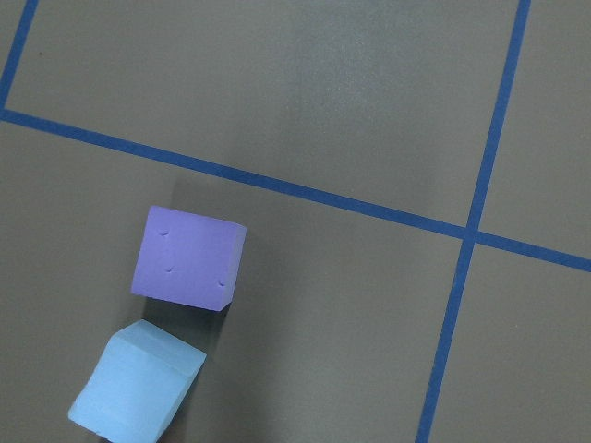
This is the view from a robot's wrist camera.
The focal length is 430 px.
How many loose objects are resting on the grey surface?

Two

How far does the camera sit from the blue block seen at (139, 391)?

27.4 cm, roughly.

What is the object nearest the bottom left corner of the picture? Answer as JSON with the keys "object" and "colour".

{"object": "block", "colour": "light blue"}

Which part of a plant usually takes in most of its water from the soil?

The roots

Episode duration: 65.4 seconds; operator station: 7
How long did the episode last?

65.4 seconds

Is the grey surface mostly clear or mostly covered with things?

Mostly clear

